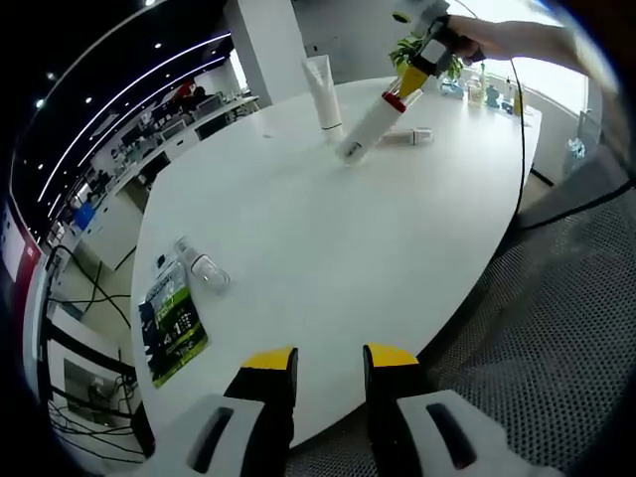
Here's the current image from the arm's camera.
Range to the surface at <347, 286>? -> 18.7 centimeters
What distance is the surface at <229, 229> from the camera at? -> 27.8 centimeters
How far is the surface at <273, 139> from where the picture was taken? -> 47.7 centimeters
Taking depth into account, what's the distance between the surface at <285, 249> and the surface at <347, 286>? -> 8.4 centimeters
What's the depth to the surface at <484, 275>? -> 16.6 centimeters
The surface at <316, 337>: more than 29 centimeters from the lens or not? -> no
